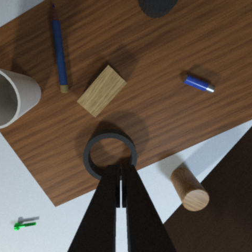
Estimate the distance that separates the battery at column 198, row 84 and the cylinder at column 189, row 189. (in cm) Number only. 16.7
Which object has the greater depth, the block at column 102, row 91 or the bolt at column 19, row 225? bolt
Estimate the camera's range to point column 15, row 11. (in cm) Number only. 24.8
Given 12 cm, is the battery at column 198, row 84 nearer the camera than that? Nope.
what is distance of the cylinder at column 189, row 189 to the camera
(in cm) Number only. 27.6
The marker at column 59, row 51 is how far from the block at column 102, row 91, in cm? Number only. 8.6
